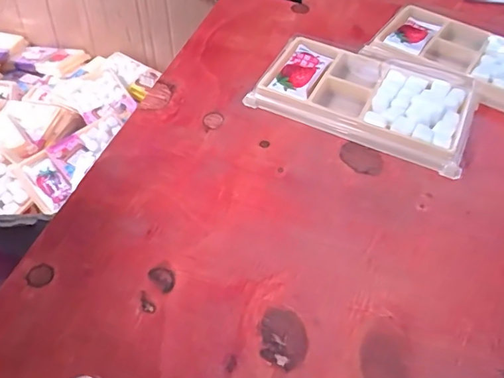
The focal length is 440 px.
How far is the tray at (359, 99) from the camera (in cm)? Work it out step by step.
Edge pixels: (271, 64), (468, 135)
Physical span ≈ 13.8 cm
Span in pixels = √((468 - 271)² + (135 - 64)²) = 209 px
Distance from the camera = focal length · physical span / span in pixels = 440 · 13.8 / 209 = 29.1 cm
